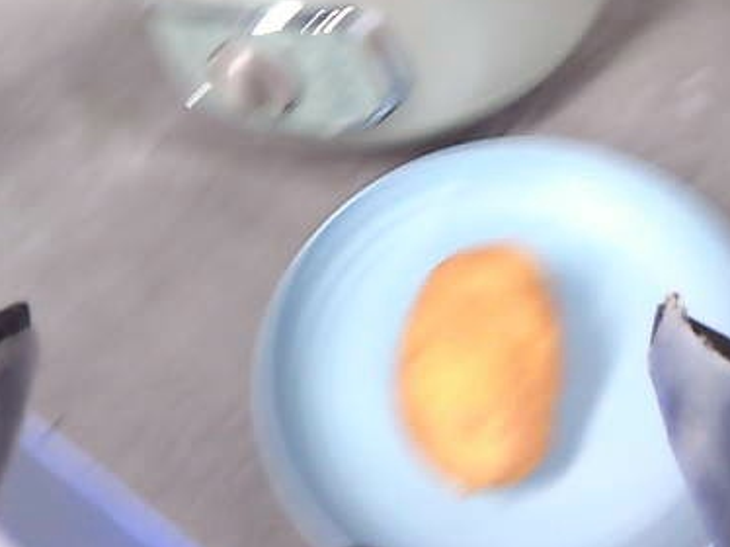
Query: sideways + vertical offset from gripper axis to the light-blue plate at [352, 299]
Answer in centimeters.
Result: 0.3 cm right; 13.2 cm down
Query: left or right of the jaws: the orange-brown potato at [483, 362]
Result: right
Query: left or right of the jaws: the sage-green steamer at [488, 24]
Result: right
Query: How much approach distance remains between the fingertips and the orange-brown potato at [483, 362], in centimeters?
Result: ~14.7 cm
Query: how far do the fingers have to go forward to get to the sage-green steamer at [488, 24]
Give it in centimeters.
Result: ~25.6 cm
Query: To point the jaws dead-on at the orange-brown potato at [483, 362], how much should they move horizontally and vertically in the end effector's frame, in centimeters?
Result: 4.8 cm right; 10.6 cm down
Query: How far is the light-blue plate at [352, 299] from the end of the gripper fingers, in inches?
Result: ~10.5 in
